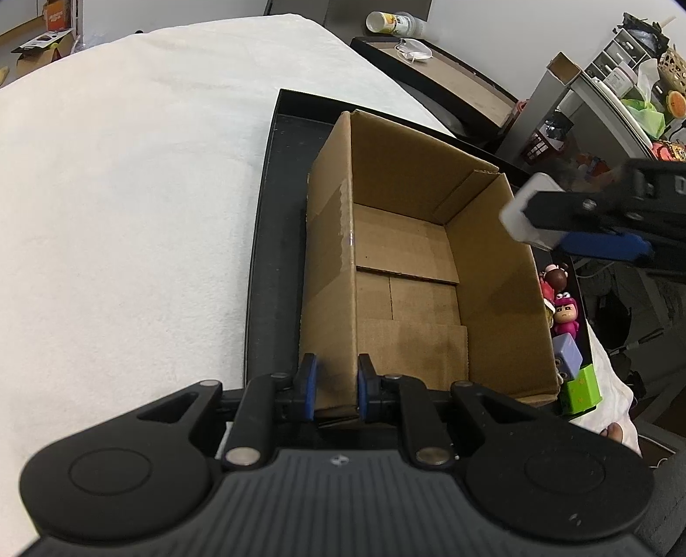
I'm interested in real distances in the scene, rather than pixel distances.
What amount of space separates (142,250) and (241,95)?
0.800ft

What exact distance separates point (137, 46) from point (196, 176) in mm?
342

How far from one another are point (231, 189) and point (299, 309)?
12.8 cm

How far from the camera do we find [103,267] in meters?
0.202

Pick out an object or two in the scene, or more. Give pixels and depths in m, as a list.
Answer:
- cardboard box [429, 255]: 0.305 m

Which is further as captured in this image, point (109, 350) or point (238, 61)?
point (238, 61)

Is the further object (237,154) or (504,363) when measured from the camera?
(237,154)

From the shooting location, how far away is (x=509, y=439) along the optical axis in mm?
61

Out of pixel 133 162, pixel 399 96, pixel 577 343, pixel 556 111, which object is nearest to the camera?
pixel 133 162

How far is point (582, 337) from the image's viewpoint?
1.148 feet

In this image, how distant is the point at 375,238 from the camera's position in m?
0.291

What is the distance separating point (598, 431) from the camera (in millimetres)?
314

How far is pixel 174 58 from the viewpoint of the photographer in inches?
13.62

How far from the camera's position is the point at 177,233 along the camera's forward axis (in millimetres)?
239

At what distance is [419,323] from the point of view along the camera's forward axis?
271 mm

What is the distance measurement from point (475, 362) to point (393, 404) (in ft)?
0.644

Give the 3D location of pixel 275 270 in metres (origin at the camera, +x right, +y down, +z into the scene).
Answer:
(-0.053, -0.007, 0.252)

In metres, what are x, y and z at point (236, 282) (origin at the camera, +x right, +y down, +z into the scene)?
(-0.081, 0.003, 0.239)
